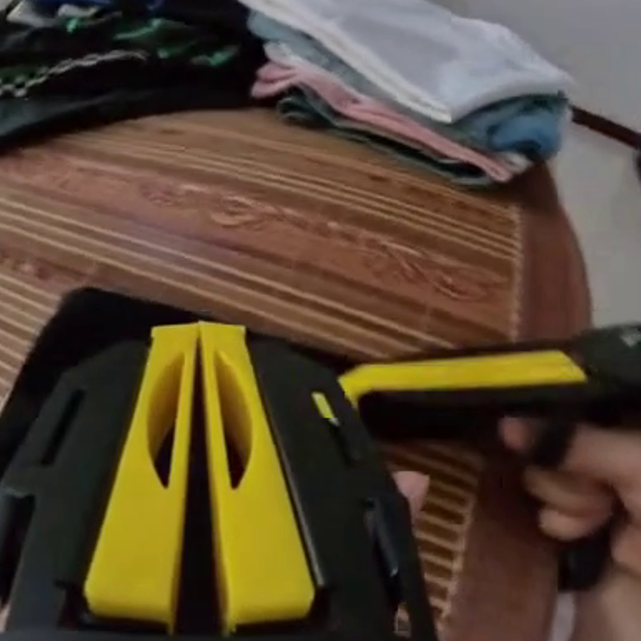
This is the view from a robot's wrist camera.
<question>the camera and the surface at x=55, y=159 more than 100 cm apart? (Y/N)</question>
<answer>N.</answer>
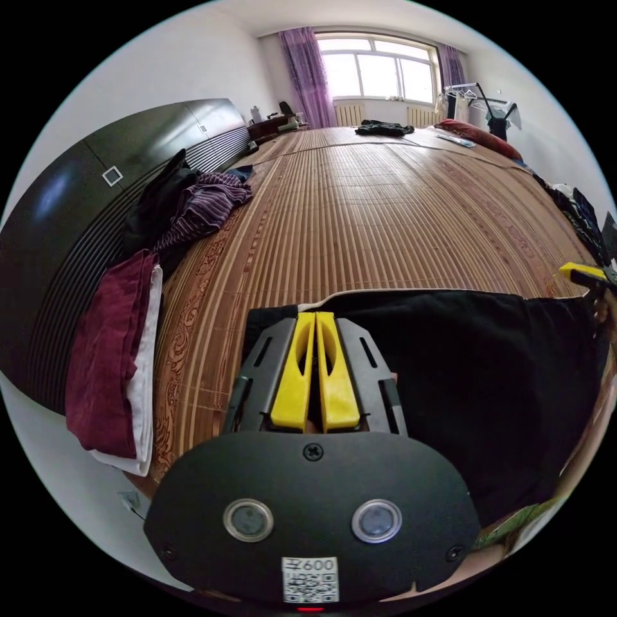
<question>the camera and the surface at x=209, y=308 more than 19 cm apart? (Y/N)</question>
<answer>Y.</answer>
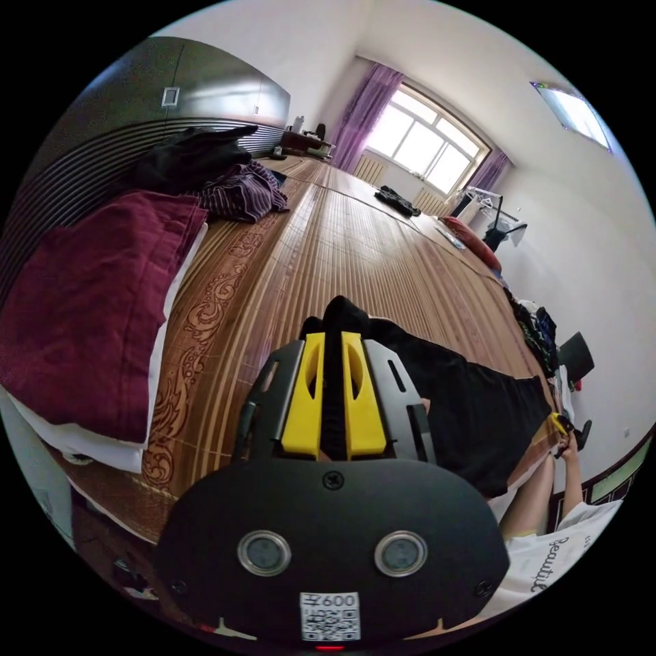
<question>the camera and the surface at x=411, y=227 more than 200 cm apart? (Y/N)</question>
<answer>N.</answer>
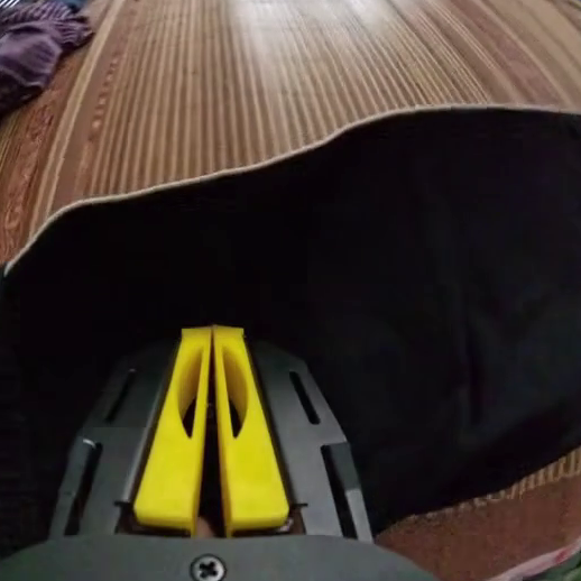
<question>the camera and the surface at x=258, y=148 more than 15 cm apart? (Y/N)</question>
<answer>Y.</answer>
